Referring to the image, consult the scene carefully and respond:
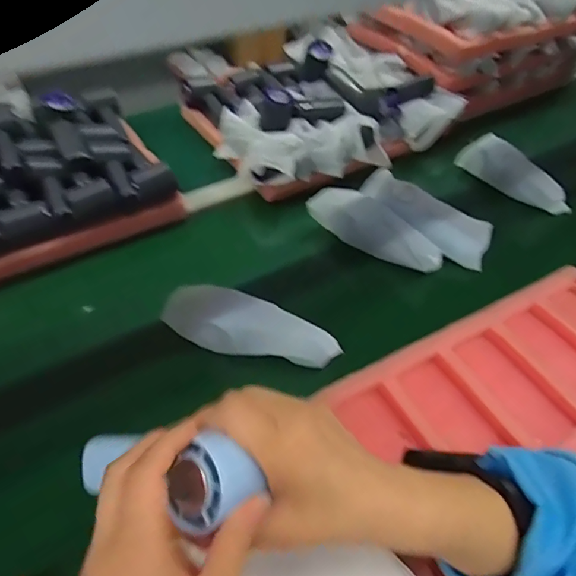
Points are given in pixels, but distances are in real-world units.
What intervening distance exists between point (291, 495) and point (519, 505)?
0.170 m

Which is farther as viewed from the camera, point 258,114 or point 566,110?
point 566,110

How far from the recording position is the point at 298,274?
75.1cm

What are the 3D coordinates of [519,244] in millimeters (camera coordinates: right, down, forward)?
(421, -78, 826)

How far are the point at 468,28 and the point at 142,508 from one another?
952 millimetres

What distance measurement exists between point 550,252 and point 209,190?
0.609m

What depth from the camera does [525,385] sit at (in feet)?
1.697

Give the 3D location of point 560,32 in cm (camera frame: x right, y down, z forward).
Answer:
(54.8, -51.4, 91.4)

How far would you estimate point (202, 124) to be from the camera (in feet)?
2.763

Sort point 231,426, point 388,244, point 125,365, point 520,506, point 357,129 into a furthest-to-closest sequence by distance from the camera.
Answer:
point 357,129, point 388,244, point 125,365, point 520,506, point 231,426

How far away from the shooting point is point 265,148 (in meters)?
0.694

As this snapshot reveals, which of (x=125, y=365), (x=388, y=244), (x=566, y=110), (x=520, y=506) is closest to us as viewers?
(x=520, y=506)

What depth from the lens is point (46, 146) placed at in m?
0.682

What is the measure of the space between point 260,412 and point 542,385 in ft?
1.239

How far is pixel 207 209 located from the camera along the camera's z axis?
2.527 feet

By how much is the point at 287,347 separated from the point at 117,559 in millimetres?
305

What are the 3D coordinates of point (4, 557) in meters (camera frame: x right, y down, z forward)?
(-0.329, 0.313, 0.528)

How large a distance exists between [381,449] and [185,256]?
47.6cm

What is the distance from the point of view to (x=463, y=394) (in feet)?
1.618

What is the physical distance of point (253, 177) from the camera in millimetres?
736

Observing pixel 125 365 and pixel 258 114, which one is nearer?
pixel 125 365

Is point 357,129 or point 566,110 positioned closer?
point 357,129

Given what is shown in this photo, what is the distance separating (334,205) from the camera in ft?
2.195
